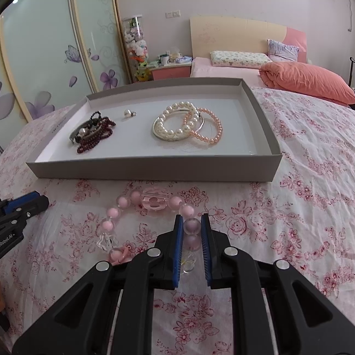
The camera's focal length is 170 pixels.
Between the spot at pixel 251,140 and the spot at pixel 213,45, the one that comes first in depth is the spot at pixel 251,140.
Comparing how far the spot at pixel 213,35 and the spot at pixel 195,126 are from the camera, the farther is the spot at pixel 213,35.
Measured from the camera, the spot at pixel 178,56 is 162.2 centimeters away.
From where the picture was taken, the spot at pixel 233,149 is about 17.3 centimeters away.
In camera coordinates, the spot at pixel 185,318 has a depth of 8.3 centimeters.
A straight line from the spot at pixel 213,35 to the spot at pixel 233,149 would be 204.2 centimeters long.
